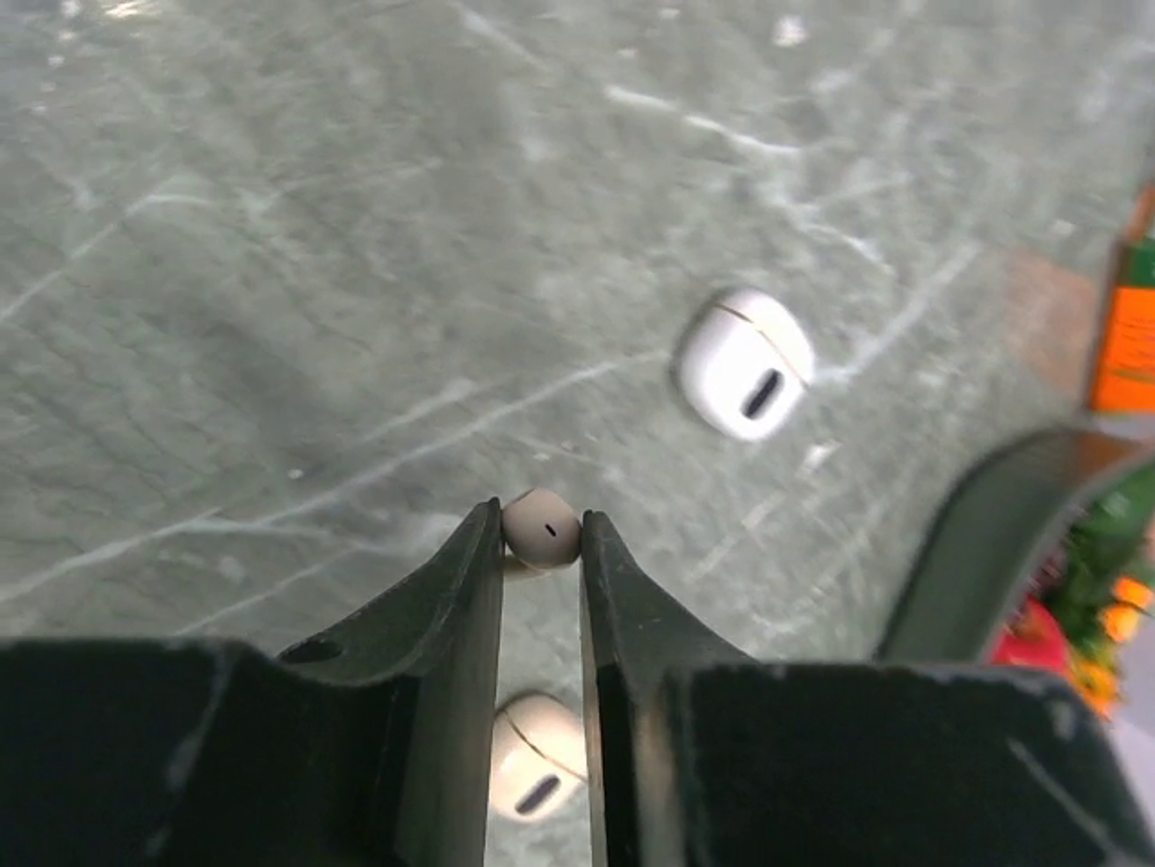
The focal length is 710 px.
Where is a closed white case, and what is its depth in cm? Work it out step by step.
Pixel: (744, 365)
Endpoints: (703, 421), (784, 305)
Apparent span = sqrt((784 - 703)^2 + (421 - 305)^2) = 141 px
True span ≈ 4.6 cm
Distance = focal length * true span / apparent span = 710 * 4.6 / 141 = 23.2 cm
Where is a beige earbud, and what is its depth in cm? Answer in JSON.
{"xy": [544, 533], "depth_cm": 12.5}
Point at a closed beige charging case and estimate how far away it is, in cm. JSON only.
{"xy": [536, 761], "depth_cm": 3.1}
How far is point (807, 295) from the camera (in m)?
0.267
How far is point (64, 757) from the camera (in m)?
0.031
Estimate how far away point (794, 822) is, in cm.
3.0
